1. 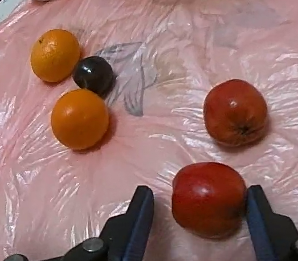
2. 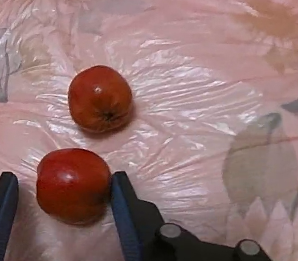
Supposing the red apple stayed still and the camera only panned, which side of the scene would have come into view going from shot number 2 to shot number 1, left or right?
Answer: left
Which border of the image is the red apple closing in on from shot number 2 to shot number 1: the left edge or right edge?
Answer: right edge
